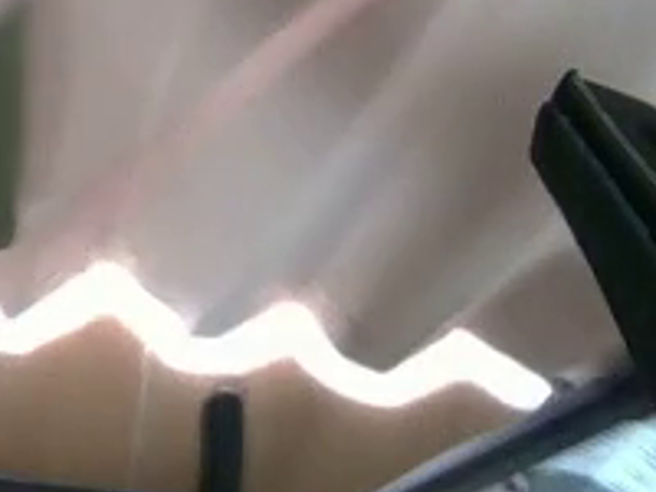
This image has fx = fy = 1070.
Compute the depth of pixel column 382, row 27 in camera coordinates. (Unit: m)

0.678 m

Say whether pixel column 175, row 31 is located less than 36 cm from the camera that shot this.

No

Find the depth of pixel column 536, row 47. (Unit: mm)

697 mm

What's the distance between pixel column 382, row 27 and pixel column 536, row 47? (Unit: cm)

9.7 cm

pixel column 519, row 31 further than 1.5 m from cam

No

